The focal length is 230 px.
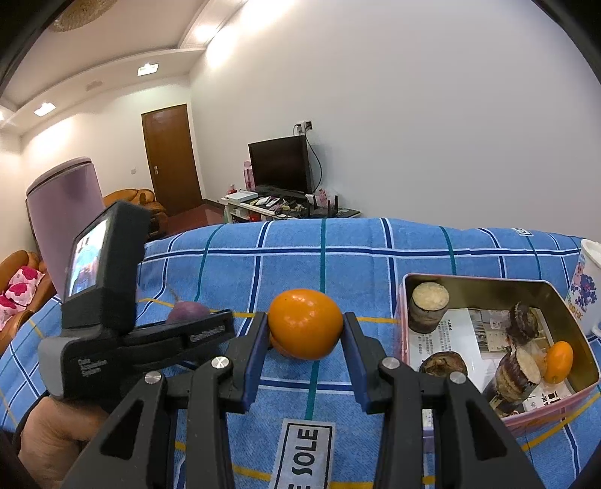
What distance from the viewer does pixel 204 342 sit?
12.6 cm

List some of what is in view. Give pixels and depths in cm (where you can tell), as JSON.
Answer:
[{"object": "white mug", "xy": [588, 286]}, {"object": "small orange", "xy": [560, 361]}, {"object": "open tin box", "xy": [477, 282], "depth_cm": 18.5}, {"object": "vegetable", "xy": [187, 312]}, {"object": "tall mauve jug", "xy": [68, 211]}]

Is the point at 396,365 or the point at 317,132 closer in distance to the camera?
the point at 396,365

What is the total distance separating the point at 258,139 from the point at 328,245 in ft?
7.47

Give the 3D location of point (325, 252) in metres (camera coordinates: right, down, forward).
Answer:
(0.026, -0.008, 0.269)

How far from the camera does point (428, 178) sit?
1087 mm

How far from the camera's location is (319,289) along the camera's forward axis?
253 mm

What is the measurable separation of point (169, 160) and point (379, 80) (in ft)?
12.79

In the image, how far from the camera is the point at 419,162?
1.09 meters

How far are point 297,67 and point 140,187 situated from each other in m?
3.46

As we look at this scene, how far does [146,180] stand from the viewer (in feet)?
10.79

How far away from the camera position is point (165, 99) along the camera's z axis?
2938 millimetres

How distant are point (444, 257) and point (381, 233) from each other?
8.4 centimetres

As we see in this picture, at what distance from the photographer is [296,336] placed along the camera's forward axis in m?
0.10

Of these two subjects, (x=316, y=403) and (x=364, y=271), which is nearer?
(x=316, y=403)

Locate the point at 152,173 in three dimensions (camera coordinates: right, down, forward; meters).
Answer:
(-2.747, -1.559, 3.336)

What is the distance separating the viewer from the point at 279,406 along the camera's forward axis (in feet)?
0.49

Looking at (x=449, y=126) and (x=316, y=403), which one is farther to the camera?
(x=449, y=126)
